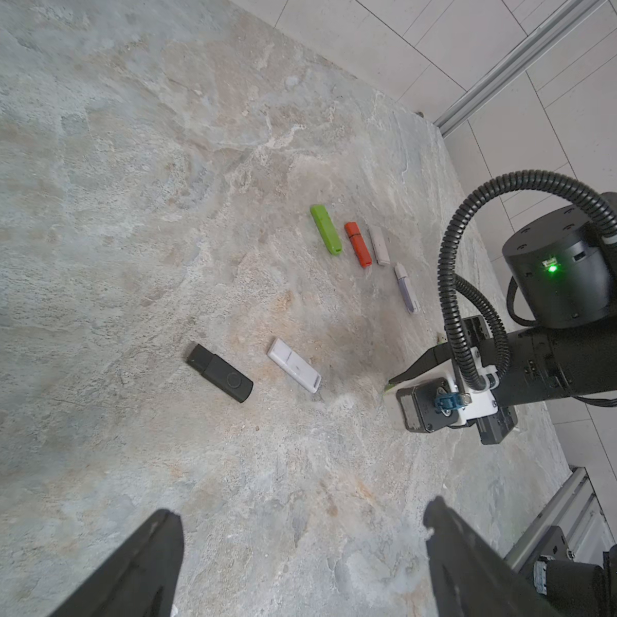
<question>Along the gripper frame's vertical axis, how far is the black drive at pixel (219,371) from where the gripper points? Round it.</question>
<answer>The gripper's vertical error to the black drive at pixel (219,371), expressed in its own frame, is 2 inches down.</answer>
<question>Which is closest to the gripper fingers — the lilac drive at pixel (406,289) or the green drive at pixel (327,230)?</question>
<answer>The closer one is the green drive.</answer>
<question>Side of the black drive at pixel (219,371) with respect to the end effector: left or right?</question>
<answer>I'm going with left.</answer>
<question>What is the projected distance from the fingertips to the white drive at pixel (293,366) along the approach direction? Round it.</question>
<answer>Looks like 7 inches.</answer>
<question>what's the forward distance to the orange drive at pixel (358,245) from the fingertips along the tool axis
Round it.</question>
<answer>The orange drive at pixel (358,245): 14 inches.</answer>
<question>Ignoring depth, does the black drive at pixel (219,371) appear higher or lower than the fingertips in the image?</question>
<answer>In the image, the black drive at pixel (219,371) appears higher than the fingertips.</answer>
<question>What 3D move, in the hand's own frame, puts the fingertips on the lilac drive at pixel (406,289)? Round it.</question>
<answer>It's 5 inches to the right, 3 inches down and 14 inches forward.</answer>
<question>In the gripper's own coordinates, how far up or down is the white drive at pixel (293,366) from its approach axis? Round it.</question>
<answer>The up/down move of the end effector in its own frame that lines it up with the white drive at pixel (293,366) is 3 inches down.</answer>
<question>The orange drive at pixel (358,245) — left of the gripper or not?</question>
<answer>No</answer>
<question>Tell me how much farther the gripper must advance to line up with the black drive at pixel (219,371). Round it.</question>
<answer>Roughly 6 inches.</answer>
